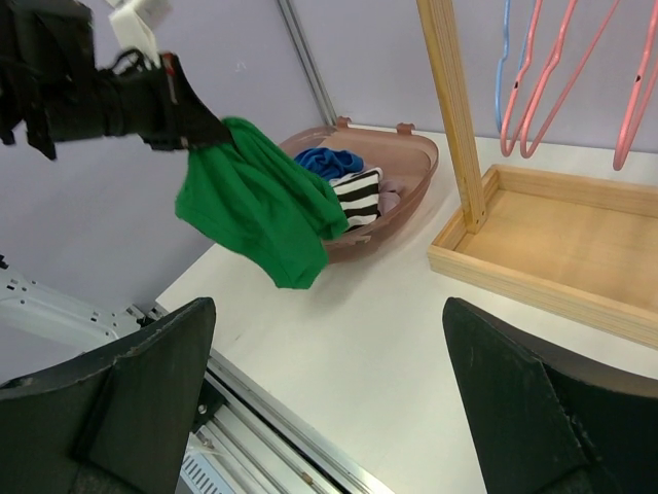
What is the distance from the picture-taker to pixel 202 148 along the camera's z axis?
48.2cm

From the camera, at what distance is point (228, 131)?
501mm

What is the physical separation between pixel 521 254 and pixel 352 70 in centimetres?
63.7

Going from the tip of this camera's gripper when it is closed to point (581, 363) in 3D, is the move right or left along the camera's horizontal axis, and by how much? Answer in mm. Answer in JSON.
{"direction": "right", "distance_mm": 54}

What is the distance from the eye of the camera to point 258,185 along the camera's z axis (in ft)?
1.708

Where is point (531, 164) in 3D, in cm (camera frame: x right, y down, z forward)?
(38.7, -17.0, 78.2)

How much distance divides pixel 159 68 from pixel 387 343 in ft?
1.540

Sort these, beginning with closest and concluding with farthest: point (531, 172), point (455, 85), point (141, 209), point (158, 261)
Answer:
point (455, 85)
point (531, 172)
point (141, 209)
point (158, 261)

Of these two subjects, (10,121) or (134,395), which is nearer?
(134,395)

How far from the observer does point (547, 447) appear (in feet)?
0.255

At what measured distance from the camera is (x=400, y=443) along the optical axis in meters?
0.513

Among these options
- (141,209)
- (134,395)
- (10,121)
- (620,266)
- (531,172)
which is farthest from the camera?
(141,209)

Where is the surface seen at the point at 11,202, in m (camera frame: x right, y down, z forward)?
(-0.565, -0.086, 0.700)

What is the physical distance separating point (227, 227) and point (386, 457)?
0.356m

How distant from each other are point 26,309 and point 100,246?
1.137 feet

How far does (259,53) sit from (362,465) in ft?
2.954

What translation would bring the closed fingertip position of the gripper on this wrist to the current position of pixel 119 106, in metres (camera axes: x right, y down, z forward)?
(-0.208, -0.162, 0.243)

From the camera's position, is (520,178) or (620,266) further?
(520,178)

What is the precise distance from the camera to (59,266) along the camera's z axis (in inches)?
30.88

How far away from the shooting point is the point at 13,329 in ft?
2.473

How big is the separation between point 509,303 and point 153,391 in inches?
23.01

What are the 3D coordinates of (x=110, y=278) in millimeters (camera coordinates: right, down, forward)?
(-482, 58, 865)

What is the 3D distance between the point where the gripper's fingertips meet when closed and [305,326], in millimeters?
562

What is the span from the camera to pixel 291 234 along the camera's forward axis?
54.4 cm

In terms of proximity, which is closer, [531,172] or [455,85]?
[455,85]

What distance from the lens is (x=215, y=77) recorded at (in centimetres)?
90.1

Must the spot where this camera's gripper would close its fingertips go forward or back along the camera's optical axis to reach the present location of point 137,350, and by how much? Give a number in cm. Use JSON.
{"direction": "back", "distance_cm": 5.7}
